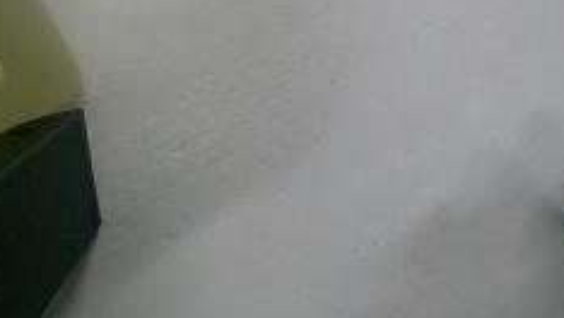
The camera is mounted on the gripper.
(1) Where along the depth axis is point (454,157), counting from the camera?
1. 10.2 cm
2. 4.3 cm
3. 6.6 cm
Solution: 1.
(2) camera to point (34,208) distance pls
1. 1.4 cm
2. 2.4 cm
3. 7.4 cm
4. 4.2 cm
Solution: 3.
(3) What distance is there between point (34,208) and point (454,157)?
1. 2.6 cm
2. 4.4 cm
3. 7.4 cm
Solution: 3.
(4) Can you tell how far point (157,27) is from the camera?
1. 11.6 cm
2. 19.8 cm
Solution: 1.
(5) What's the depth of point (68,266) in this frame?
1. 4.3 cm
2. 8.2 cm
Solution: 2.
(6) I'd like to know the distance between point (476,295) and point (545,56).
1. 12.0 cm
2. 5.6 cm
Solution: 2.
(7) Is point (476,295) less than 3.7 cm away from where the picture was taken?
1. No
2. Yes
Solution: 1.
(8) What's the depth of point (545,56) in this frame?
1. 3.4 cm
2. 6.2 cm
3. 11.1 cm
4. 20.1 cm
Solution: 3.
